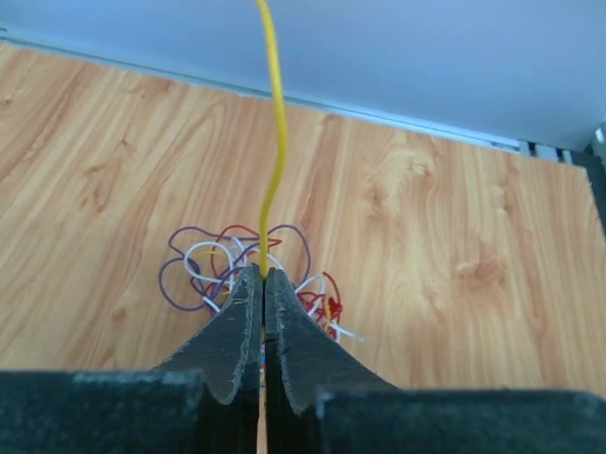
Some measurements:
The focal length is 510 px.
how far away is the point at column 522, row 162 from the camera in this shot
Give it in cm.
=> 50.2 cm
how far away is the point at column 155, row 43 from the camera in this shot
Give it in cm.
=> 57.4 cm
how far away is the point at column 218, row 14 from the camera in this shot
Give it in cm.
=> 53.6 cm
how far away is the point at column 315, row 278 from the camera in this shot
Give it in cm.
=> 38.1 cm
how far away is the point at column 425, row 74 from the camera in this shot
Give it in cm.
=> 55.6 cm
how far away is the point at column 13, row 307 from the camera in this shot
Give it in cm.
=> 32.7 cm
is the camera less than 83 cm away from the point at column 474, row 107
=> yes
